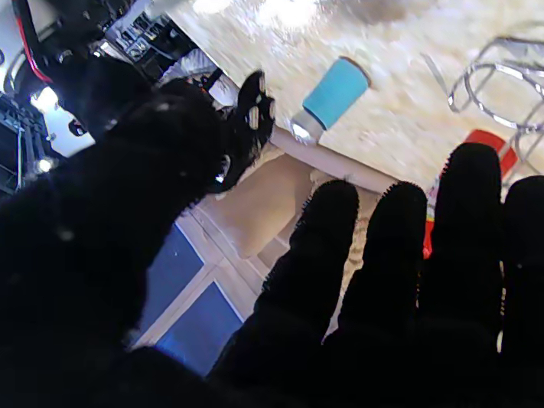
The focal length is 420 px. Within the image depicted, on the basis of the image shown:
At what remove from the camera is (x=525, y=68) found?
0.227 m

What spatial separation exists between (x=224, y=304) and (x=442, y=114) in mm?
446

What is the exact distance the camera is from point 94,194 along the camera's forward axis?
0.218 ft

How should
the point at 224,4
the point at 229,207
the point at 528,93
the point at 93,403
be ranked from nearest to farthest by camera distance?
1. the point at 93,403
2. the point at 528,93
3. the point at 224,4
4. the point at 229,207

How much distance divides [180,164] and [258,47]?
21.23 inches

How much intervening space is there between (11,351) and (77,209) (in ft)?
0.065

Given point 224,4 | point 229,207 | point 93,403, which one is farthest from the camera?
point 229,207

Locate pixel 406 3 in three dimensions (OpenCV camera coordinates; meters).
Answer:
(0.090, -0.134, 0.263)

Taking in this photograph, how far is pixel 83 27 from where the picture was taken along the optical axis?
0.281m

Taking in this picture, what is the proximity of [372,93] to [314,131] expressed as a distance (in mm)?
80

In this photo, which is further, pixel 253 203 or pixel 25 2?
pixel 253 203

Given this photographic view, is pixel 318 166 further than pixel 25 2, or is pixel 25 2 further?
pixel 318 166

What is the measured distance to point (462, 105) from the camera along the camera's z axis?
1.023ft

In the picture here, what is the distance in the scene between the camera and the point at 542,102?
24.0 centimetres

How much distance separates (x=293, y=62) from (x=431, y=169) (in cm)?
21.5

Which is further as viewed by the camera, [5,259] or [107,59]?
[107,59]

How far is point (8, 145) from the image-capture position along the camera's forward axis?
4.582m

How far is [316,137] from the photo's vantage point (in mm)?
405

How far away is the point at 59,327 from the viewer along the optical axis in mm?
60

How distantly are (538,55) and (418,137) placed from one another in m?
0.214

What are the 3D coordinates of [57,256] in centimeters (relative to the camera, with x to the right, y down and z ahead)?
(-2.9, 0.7, 6.3)

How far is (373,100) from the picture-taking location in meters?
0.432

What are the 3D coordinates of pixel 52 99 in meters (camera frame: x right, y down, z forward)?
(-0.145, -0.071, 0.299)
